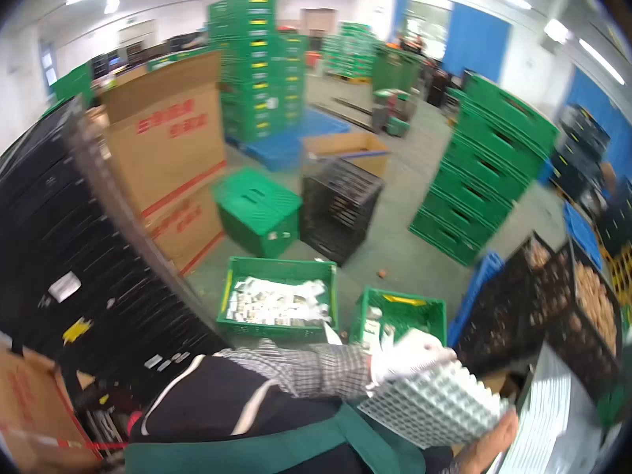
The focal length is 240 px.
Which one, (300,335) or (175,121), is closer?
(175,121)

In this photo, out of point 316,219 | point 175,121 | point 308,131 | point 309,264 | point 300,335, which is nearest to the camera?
point 175,121

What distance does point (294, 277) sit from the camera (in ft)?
4.650

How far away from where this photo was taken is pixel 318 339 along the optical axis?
1.097m

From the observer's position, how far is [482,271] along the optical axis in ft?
4.789

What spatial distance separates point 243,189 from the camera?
1.558 metres

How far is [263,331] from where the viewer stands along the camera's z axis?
118.9 centimetres

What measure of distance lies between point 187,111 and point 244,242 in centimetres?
89.3

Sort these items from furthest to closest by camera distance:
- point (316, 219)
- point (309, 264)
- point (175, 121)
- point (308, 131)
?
point (308, 131)
point (316, 219)
point (309, 264)
point (175, 121)

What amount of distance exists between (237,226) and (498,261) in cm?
177.7

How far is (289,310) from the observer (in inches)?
52.03

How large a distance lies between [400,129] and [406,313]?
2066 mm

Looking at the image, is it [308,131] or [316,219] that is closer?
[316,219]

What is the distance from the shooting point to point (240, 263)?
1.358 m

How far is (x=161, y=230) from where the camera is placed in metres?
1.023

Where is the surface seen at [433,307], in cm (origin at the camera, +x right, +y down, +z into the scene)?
(54.0, 32.0, 98.1)

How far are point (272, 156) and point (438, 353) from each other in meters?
2.065

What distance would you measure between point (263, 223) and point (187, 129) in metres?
0.641

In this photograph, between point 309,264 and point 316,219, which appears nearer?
point 309,264

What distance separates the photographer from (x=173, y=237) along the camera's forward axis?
1.133 m

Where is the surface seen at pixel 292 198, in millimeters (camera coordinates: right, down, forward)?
(-150, -250, 1545)

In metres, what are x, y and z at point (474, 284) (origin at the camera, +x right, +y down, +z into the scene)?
(1.154, 0.335, 1.455)

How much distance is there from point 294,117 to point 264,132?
38.0cm
